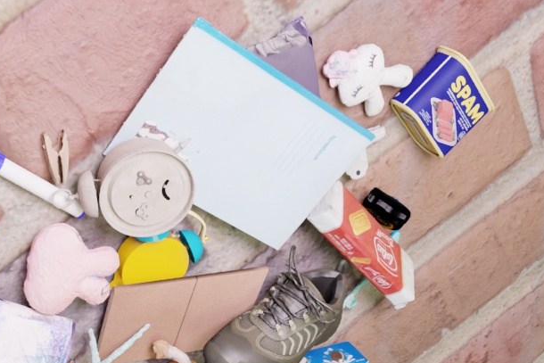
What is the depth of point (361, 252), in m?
1.052
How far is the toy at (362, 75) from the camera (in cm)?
98.2
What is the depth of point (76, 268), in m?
0.888
